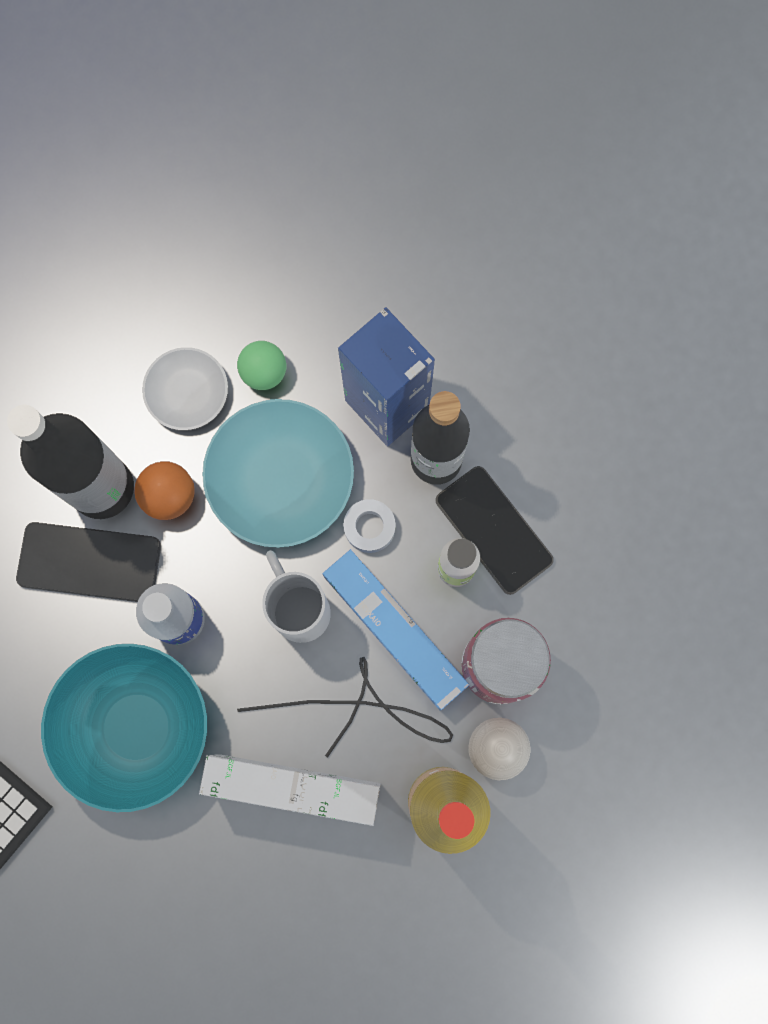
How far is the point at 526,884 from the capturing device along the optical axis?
131.9 cm

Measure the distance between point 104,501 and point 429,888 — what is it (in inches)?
21.65

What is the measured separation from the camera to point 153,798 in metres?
1.290

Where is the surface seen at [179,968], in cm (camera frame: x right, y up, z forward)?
(-22.0, -49.1, 130.6)

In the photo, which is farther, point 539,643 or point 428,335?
point 428,335

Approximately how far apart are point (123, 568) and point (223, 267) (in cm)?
37.8

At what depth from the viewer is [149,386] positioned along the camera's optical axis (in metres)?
1.409

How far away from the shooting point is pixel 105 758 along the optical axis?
4.396 feet

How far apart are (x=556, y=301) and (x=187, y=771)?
68.5cm

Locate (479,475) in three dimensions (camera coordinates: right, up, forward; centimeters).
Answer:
(11.0, 4.2, 139.3)

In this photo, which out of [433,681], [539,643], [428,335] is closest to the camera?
[539,643]

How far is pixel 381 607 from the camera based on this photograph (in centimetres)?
133.6

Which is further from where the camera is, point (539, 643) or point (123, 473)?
point (123, 473)

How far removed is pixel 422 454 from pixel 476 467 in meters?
0.132

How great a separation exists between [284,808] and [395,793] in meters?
0.149

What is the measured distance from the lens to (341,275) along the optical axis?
4.747 feet

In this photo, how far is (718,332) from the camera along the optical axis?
143.1 centimetres

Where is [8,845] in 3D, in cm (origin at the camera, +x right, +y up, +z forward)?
(-40.7, -36.2, 131.7)

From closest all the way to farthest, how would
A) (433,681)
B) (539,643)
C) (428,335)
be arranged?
(539,643) < (433,681) < (428,335)

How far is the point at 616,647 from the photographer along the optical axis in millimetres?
1365

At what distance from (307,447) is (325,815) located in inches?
16.50

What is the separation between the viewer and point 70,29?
4.945 ft
